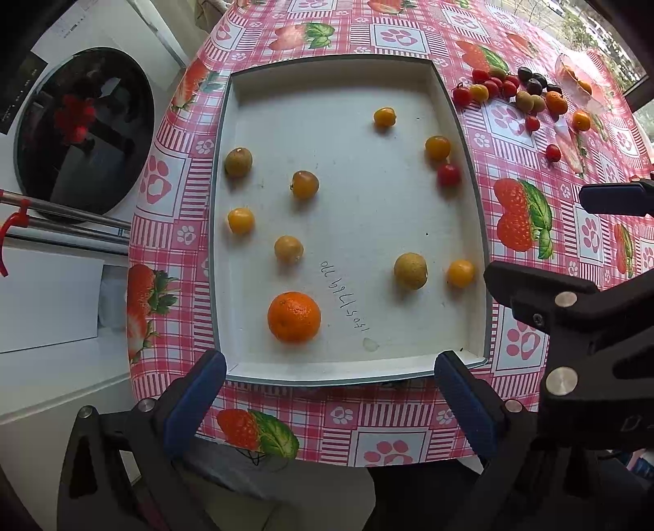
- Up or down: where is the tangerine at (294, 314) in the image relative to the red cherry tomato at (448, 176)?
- Down.
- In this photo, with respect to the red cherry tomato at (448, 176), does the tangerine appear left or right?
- Left.
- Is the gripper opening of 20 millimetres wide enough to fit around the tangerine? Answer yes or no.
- No.
